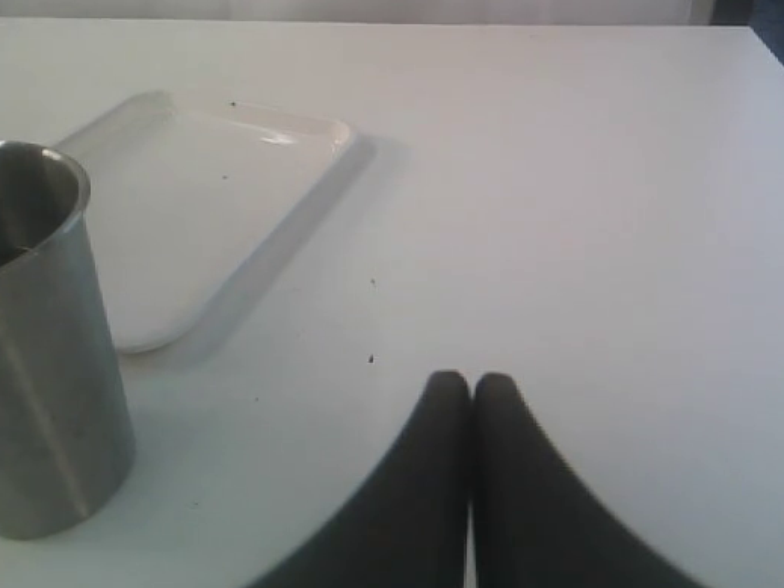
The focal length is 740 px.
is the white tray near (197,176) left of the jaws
Yes.

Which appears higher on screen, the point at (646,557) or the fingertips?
The fingertips.

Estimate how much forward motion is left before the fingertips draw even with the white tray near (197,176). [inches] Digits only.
14.9

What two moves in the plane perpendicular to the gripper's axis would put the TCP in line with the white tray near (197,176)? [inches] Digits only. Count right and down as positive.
[-6.7, 2.1]

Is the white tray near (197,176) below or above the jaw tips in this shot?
Above.

